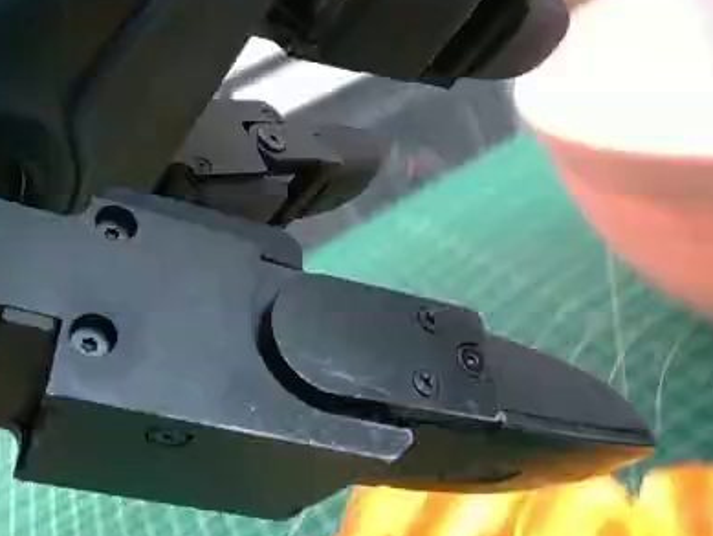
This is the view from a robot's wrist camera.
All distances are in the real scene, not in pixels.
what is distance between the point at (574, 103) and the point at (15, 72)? roughly 0.224 m
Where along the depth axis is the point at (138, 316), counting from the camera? roughly 0.065 m
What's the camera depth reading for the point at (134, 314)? roughly 0.065 m
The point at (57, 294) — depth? roughly 0.061 m
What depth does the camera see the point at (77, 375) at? roughly 0.060 m
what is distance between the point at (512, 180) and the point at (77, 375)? roughly 0.359 m
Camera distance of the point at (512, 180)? roughly 0.398 m
